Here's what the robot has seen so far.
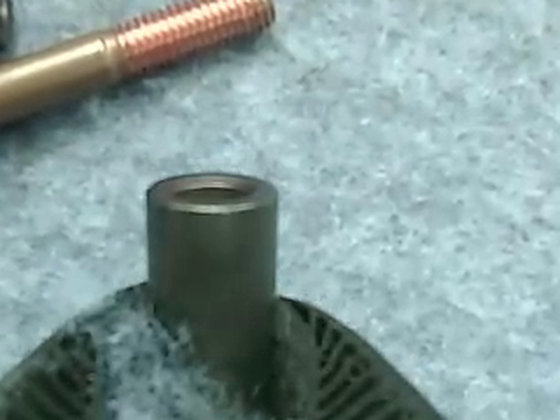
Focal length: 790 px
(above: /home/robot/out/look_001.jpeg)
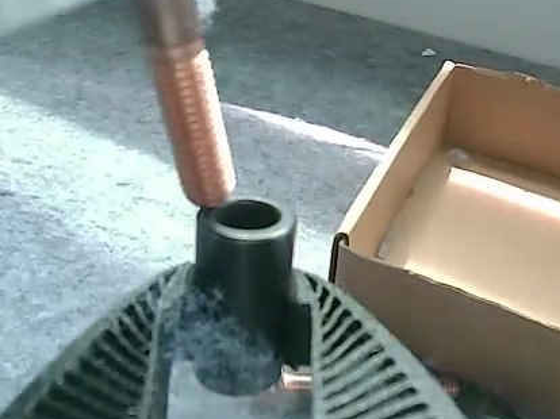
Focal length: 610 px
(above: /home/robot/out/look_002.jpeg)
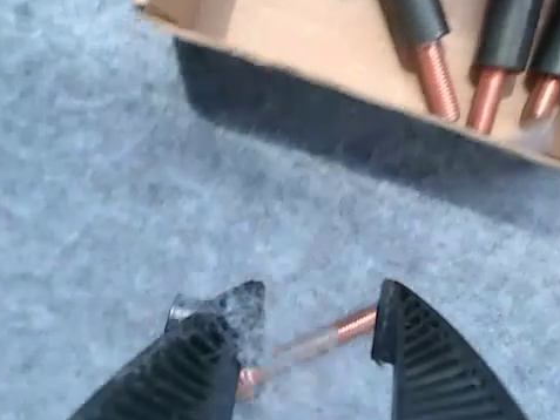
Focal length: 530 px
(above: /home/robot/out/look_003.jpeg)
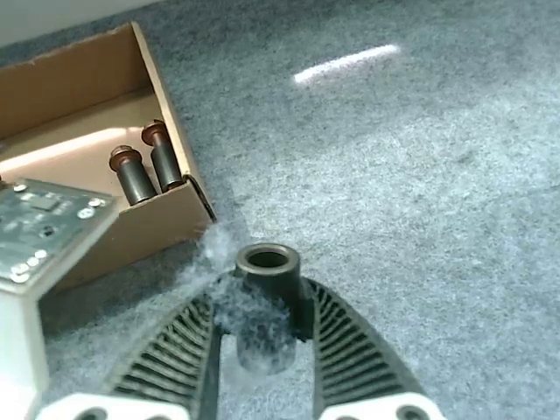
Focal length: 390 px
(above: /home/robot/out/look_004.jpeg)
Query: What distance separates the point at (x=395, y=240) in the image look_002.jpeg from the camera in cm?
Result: Approximately 29.1cm
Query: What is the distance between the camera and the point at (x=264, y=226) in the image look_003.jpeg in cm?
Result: Approximately 20.6cm
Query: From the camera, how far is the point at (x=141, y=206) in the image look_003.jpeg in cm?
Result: Approximately 20.4cm
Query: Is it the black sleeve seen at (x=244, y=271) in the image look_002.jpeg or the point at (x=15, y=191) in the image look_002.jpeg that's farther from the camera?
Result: The point at (x=15, y=191) in the image look_002.jpeg
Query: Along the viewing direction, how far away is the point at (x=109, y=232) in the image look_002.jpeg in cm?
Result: Approximately 29.3cm
